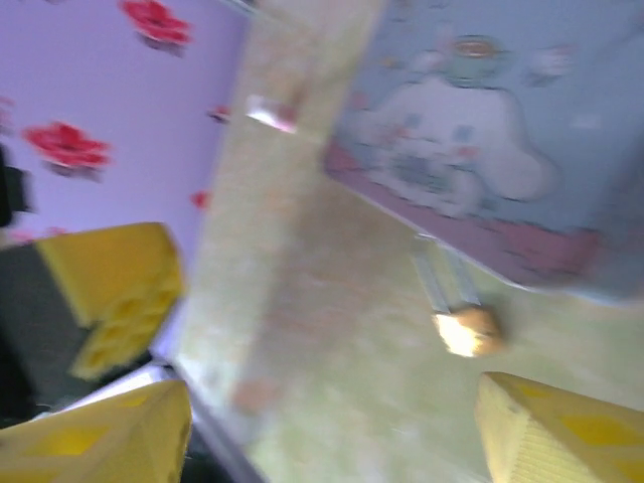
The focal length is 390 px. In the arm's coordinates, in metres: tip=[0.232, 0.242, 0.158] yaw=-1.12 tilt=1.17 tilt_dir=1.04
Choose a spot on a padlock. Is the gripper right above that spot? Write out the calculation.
Padlock: at (468, 327)
Where the gripper would land: (596, 403)
Offset right in the picture ≈ -0.045 m
Offset up in the picture ≈ 0.041 m
Picture right, in the arm's axes = (cos(yaw), sin(yaw)) = (cos(-1.12), sin(-1.12)) = (0.436, -0.900)
Picture up, in the arm's axes = (-sin(yaw), cos(yaw)) = (0.900, 0.436)
Move = offset right · picture right + offset up · picture up = -0.045 · (0.436, -0.900) + 0.041 · (0.900, 0.436) = (0.017, 0.058) m
Goal = tip + move = (0.232, 0.242) + (0.017, 0.058) = (0.249, 0.300) m
Length of the move = √(0.017² + 0.058²) = 0.060 m
Lined up (within 0.02 m)? 0.060 ≥ 0.02, so no
